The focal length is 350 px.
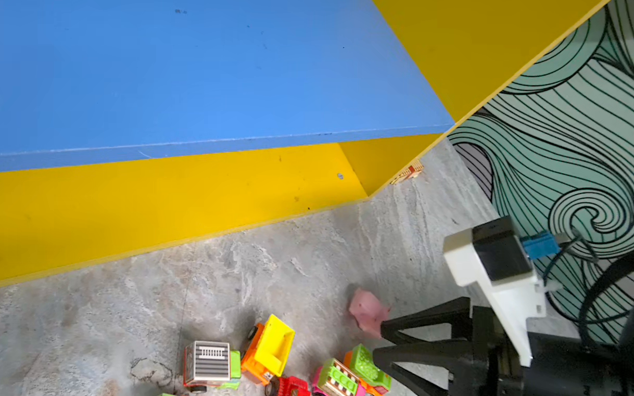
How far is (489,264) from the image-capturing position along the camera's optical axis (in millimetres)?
270

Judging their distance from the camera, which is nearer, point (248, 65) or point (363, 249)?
point (248, 65)

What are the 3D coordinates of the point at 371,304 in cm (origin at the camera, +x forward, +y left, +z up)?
(39.9, -5.7, -11.2)

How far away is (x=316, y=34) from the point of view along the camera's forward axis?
0.339m

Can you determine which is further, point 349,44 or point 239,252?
point 349,44

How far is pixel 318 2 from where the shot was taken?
0.376 m

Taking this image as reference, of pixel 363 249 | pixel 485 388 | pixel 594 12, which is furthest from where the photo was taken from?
pixel 363 249

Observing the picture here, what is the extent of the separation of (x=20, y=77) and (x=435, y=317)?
0.353m

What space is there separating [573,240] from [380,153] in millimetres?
426

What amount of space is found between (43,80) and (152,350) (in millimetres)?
193

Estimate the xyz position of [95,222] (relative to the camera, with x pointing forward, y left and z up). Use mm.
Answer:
(269, 190, -19)

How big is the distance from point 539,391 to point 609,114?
0.510m

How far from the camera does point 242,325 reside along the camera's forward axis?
306 millimetres

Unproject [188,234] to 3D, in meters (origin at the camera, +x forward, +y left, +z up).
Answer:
(0.314, 0.122, -0.032)

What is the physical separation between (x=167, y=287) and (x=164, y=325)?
31 mm

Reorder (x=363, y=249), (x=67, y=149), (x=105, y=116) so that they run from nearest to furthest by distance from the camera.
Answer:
1. (x=67, y=149)
2. (x=105, y=116)
3. (x=363, y=249)

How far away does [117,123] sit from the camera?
172 mm

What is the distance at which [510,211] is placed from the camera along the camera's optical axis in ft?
2.421

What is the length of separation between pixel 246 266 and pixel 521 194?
58.1 cm

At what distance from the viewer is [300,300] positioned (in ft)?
1.170

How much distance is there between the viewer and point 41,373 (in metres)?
0.200

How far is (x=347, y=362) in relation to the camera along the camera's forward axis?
0.333 metres

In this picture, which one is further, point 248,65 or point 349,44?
point 349,44
